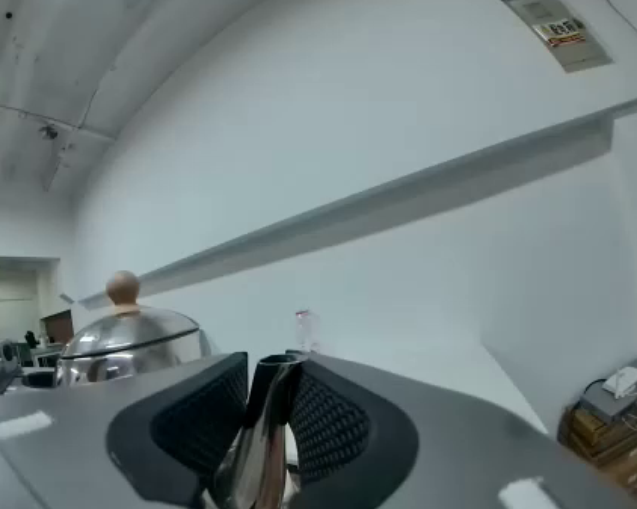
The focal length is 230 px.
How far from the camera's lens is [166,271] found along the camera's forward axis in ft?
4.607

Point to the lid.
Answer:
(129,336)

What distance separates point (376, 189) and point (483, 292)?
62.8 cm

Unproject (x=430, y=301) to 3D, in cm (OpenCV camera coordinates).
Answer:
(48.8, 20.1, 96.4)

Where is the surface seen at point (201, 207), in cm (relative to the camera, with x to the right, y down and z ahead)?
(-66.1, -26.7, 116.7)

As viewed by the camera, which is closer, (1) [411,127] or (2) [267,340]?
(1) [411,127]

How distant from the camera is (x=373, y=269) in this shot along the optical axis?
41.04 inches

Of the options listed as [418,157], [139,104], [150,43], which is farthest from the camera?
[139,104]

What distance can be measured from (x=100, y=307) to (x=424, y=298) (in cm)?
314.7

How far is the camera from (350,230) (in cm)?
107.4

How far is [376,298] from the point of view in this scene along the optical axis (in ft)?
3.400

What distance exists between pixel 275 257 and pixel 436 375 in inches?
37.87

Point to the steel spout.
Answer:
(260, 441)

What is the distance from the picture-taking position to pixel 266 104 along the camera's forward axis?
41.59 inches

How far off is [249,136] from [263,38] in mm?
744

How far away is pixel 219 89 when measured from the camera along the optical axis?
45.75 inches

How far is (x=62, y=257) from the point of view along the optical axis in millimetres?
1809

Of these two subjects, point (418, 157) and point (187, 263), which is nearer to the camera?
point (418, 157)

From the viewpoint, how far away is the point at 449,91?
80.0 centimetres
